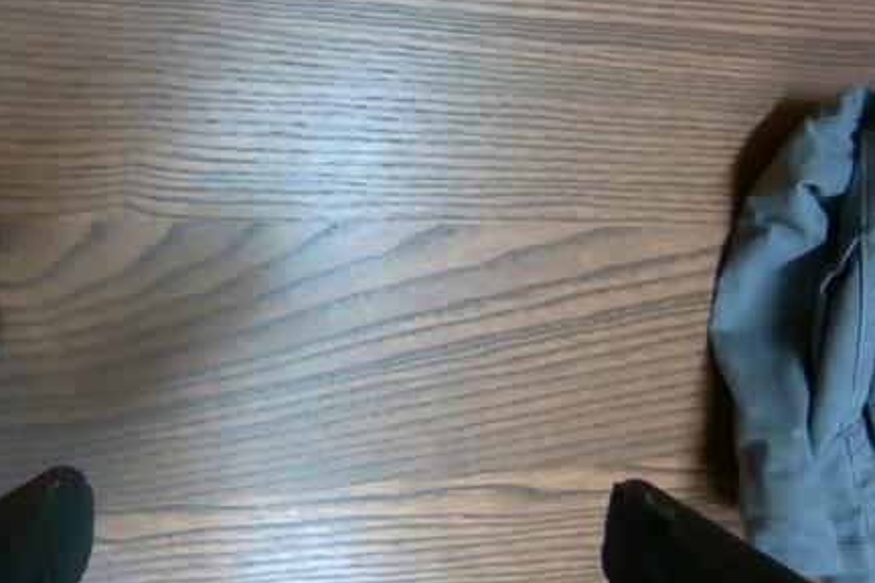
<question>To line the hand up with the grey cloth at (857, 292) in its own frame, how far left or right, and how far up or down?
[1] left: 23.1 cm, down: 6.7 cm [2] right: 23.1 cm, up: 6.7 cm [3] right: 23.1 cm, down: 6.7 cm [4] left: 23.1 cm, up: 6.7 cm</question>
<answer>3</answer>
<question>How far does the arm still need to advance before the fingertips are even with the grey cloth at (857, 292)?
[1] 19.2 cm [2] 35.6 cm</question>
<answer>1</answer>
